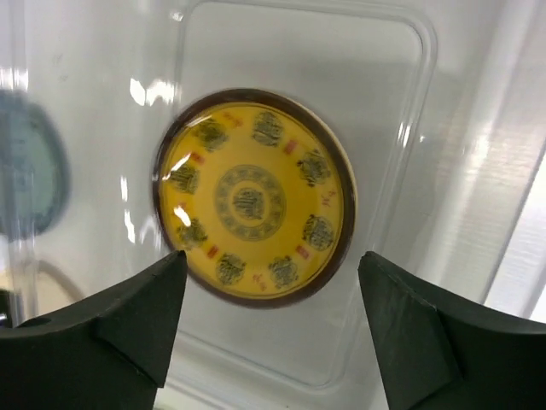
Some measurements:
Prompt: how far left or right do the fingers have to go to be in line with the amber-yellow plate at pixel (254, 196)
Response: 0.014 meters left to line up with the amber-yellow plate.

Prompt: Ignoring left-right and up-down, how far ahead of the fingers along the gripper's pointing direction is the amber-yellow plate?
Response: 0.079 meters more.

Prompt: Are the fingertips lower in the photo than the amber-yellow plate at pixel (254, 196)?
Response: Yes.

